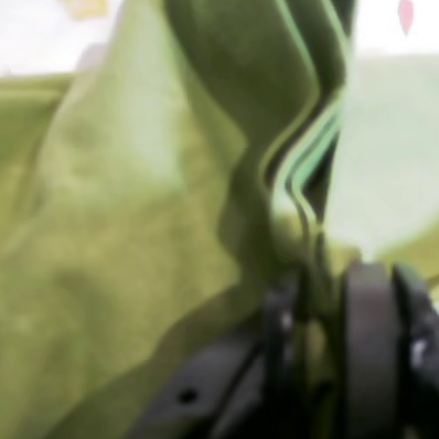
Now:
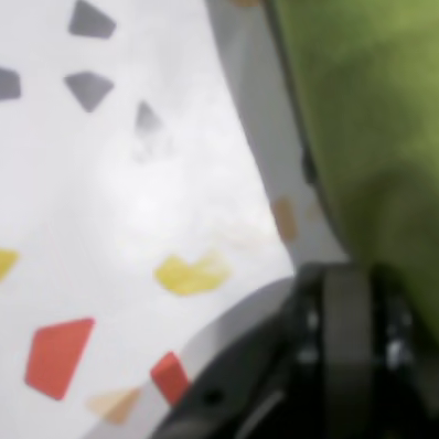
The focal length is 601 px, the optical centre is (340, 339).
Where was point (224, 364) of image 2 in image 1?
on the gripper
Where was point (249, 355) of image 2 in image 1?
on the gripper
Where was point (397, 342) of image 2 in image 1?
on the gripper
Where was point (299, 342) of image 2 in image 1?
on the gripper
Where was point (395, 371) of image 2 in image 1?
on the gripper
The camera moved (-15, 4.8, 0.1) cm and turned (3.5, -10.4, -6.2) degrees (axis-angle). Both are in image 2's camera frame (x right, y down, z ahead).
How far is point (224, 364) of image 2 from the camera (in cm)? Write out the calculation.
Same point in image 1: it moves with the camera, so can't triangulate
Estimated depth ~ 9.4 cm
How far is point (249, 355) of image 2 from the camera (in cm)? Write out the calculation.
Same point in image 1: it moves with the camera, so can't triangulate
Estimated depth ~ 9.5 cm
